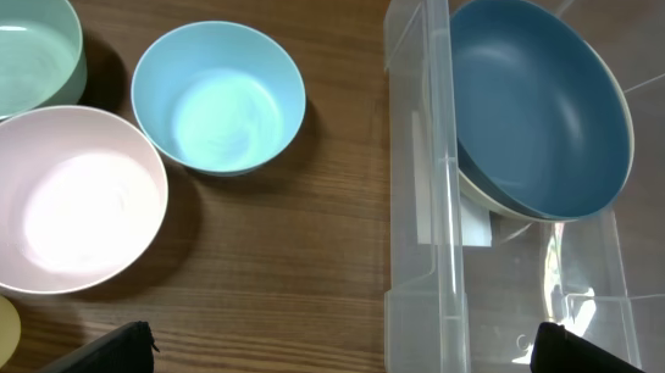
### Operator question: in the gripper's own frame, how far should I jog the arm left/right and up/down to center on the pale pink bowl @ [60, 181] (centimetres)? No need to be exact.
20 centimetres to the left, then 4 centimetres down

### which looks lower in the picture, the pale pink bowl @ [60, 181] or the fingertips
The fingertips

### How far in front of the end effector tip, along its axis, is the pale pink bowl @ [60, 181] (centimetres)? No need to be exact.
About 19 centimetres

